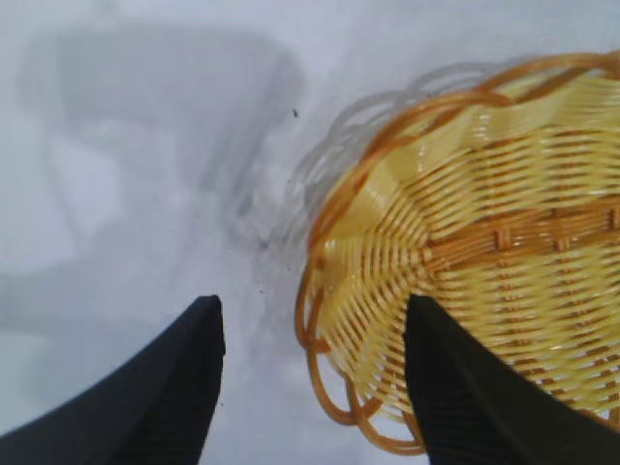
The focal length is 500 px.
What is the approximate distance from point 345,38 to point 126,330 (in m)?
0.126

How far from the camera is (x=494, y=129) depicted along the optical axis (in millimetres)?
149

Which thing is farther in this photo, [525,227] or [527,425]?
[525,227]

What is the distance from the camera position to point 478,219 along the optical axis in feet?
0.543

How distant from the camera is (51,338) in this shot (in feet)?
0.582

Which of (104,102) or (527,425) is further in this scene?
(104,102)

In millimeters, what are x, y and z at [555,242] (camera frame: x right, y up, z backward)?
(82, -8, -172)

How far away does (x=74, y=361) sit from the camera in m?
0.181

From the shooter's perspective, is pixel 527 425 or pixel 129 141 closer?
pixel 527 425

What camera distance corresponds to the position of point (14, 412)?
183mm

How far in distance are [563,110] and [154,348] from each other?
0.131m

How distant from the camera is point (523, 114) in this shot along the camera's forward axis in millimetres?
147

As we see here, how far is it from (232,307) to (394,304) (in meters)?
0.058

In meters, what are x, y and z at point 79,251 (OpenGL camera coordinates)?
(-0.080, -0.011, -0.170)

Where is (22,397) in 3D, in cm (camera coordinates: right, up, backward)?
(-10.6, -6.4, -18.2)

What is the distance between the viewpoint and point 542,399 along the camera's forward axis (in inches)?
3.10

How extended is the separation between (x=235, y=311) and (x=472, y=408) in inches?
4.52

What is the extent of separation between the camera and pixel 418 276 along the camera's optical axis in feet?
0.551

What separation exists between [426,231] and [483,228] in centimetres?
1.9

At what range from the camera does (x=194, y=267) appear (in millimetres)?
176

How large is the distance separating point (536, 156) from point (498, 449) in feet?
0.364
